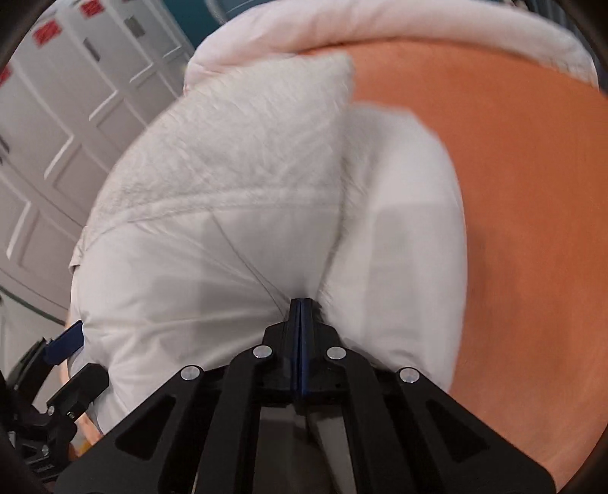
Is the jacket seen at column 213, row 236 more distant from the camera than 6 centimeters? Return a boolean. True
